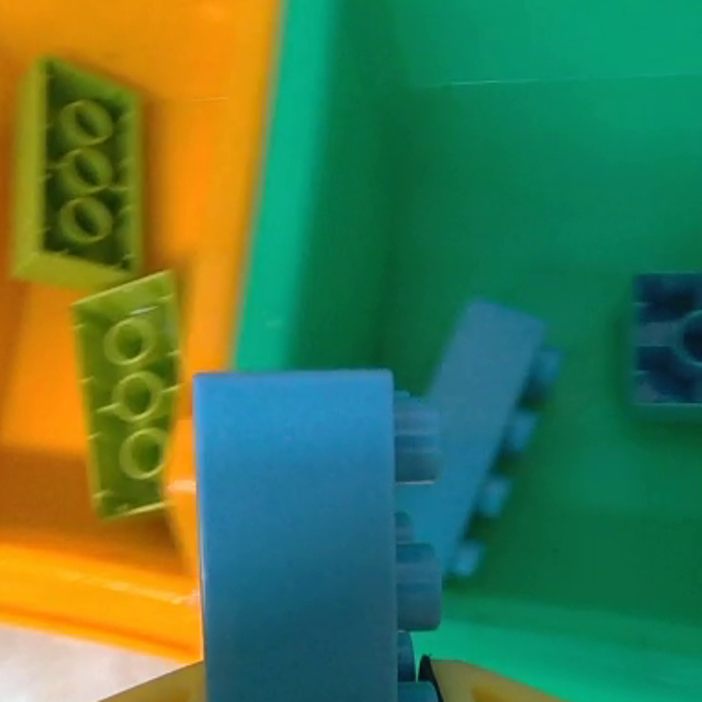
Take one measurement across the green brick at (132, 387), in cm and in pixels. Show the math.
Physical size ≈ 6.3 cm
Endpoints: (122, 285), (145, 511)
Size in pixels = sqrt((145 - 122)^2 + (511 - 285)^2) = 227 px
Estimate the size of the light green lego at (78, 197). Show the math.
Physical size ≈ 6.6 cm
Endpoints: (76, 286), (82, 70)
Size in pixels = sqrt((82 - 76)^2 + (286 - 70)^2) = 216 px
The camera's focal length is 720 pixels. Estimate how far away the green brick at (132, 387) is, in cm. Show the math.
Distance = focal length * physical size / size in pixels = 720 * 6.3 / 227 = 20.0 cm
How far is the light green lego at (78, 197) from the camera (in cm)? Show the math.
Distance = focal length * physical size / size in pixels = 720 * 6.6 / 216 = 22.0 cm
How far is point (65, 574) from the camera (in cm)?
16.8
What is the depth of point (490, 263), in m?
0.196
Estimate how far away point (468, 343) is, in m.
0.162
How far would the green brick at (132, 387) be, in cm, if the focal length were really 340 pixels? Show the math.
Distance = focal length * physical size / size in pixels = 340 * 6.3 / 227 = 9.4 cm
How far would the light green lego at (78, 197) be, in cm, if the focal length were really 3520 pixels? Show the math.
Distance = focal length * physical size / size in pixels = 3520 * 6.6 / 216 = 107.6 cm
